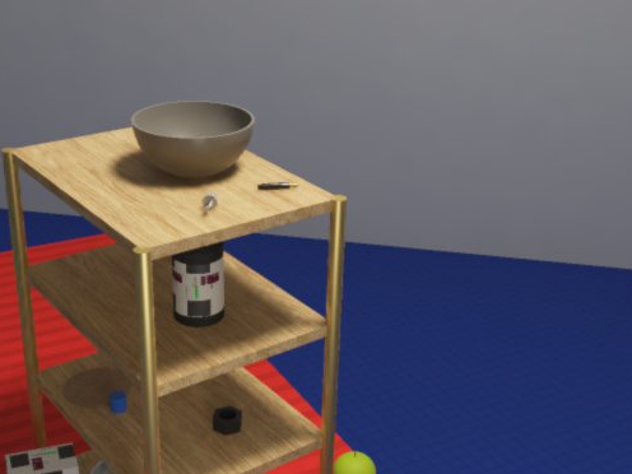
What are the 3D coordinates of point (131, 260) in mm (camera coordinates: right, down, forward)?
(-272, 35, 1437)

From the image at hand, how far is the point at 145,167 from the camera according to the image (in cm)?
128.6

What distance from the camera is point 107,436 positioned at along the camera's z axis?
1.34 metres

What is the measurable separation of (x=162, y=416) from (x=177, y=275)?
0.26 meters

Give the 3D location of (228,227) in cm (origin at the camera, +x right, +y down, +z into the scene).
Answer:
(-10.0, -1.1, 111.9)

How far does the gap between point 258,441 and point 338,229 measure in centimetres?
33.4

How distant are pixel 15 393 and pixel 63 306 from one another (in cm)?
54.6

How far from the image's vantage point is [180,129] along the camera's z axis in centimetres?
132.8

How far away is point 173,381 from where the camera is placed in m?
1.15

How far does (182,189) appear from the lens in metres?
1.22

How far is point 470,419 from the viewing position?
2845 millimetres

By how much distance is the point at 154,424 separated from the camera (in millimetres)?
1143

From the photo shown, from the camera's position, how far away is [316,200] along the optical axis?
47.24 inches

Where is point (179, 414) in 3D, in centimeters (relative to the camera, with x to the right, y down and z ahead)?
(-19.6, 25.5, 139.3)

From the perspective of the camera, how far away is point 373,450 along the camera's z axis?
269.6 cm
